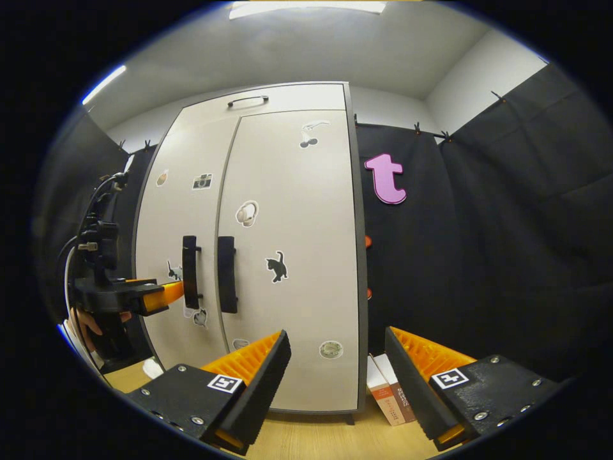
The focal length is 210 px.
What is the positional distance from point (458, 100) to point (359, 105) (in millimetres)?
860

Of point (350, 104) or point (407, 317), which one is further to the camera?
point (407, 317)

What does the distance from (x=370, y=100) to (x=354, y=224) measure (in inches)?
69.44

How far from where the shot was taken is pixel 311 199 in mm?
347

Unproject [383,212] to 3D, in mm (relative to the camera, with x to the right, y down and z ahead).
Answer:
(327, -87, 826)

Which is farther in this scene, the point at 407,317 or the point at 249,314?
the point at 407,317

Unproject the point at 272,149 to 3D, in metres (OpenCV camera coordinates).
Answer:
(-0.072, -0.181, 0.373)

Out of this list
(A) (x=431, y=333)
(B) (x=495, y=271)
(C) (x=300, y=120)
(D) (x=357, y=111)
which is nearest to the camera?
(C) (x=300, y=120)

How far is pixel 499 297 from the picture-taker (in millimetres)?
477

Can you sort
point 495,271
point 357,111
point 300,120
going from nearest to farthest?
point 300,120
point 495,271
point 357,111

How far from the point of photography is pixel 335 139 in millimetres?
370

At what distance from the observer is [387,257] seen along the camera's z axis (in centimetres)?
77.8

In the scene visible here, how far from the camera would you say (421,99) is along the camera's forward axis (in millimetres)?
1433

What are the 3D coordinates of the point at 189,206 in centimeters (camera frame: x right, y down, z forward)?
(-23.6, -5.5, 36.1)

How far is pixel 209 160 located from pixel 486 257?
1.004 metres

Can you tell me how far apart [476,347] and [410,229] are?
698mm

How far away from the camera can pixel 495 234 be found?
54.6 cm

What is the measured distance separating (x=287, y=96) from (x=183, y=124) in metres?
0.304

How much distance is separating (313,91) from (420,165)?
2.288 feet

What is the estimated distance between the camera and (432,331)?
645mm

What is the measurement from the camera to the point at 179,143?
406 millimetres

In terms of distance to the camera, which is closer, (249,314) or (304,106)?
(249,314)

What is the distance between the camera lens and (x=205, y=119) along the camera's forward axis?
0.423m
